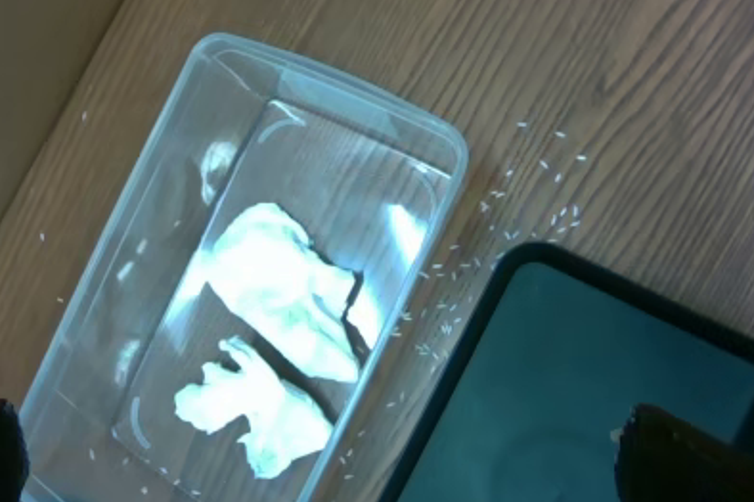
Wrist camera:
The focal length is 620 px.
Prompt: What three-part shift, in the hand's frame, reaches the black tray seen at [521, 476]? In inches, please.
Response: Right 4.9 inches, then down 9.3 inches, then forward 8.2 inches

